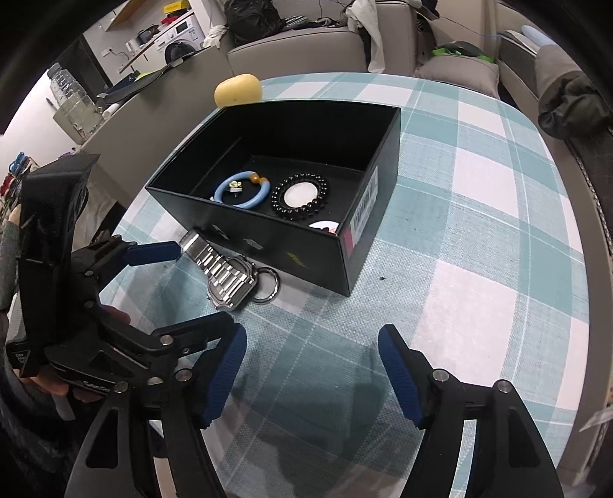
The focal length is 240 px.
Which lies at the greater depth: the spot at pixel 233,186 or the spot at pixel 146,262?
The spot at pixel 233,186
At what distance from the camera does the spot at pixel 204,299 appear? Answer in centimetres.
~17.7cm
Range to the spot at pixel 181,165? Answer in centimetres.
~17.5cm
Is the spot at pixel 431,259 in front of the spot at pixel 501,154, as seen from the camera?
Yes
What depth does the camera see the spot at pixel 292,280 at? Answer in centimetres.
~16.8cm
